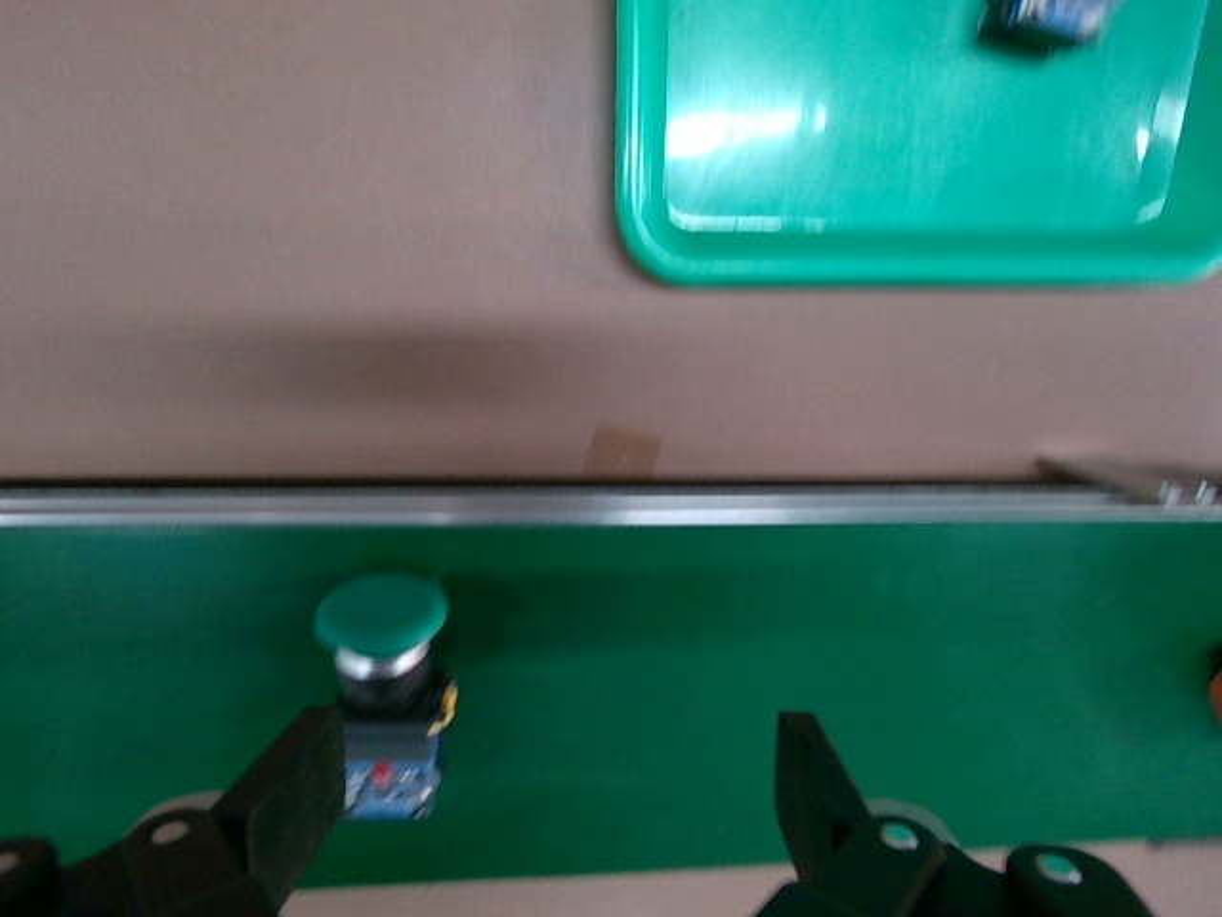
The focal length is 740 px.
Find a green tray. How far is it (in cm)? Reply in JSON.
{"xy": [812, 142], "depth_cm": 28.7}
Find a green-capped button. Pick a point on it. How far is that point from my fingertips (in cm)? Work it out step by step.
Where the fingertips would meet: pixel (567, 730), depth ≈ 16.4 cm
Green-capped button: pixel (379, 616), depth ≈ 24.0 cm
Ahead = object depth - fingertip depth = 24.0 - 16.4 = 7.6 cm
Right of the fingertips ≈ -6.6 cm
Down from the fingertips ≈ -0.9 cm
Straight-line distance = √(ahead² + right² + down²) = √(7.6² + (-6.6)² + (-0.9)²) = 10.1 cm
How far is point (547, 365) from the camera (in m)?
0.301
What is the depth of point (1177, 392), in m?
0.330
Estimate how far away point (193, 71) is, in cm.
26.0
